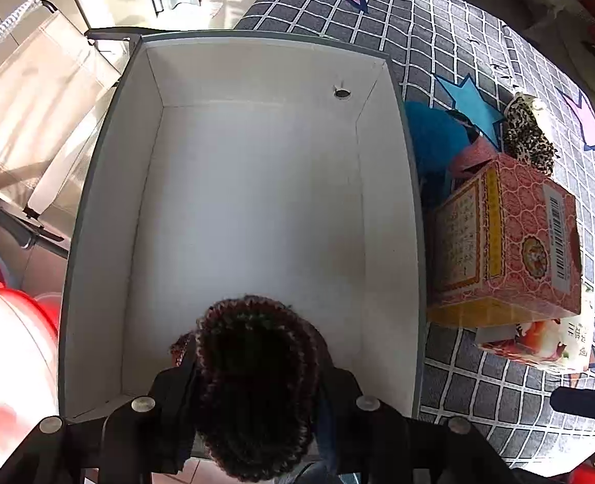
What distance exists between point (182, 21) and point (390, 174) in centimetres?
136.2

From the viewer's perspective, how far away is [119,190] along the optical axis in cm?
20.0

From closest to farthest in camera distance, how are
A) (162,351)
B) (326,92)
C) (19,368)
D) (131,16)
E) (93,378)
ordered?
1. (93,378)
2. (162,351)
3. (326,92)
4. (19,368)
5. (131,16)

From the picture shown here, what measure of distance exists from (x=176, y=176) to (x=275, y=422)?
0.777 ft

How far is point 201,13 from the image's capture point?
1096mm

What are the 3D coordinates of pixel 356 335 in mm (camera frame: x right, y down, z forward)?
(50, 77, 251)

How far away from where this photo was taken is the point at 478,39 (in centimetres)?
42.1

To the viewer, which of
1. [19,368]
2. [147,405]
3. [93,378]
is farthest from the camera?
[19,368]

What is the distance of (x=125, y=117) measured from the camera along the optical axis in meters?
0.193

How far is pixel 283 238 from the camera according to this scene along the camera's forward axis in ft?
0.862

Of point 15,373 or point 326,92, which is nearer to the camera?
point 326,92

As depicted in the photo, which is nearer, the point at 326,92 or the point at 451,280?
the point at 451,280

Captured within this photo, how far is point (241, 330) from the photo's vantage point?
92 mm

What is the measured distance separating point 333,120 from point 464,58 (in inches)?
11.78

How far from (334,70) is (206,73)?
112 millimetres

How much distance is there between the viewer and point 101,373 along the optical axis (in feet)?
0.570

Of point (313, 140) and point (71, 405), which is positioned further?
point (313, 140)

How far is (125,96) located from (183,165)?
0.303 ft

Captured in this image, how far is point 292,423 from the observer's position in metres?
0.085

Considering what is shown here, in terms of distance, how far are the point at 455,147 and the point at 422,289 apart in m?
0.163

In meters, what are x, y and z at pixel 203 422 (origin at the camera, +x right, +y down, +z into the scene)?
(-0.028, 0.056, 0.083)

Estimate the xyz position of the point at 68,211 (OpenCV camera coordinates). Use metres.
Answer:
(-0.491, -0.077, 0.552)

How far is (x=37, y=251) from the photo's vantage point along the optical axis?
0.725 metres
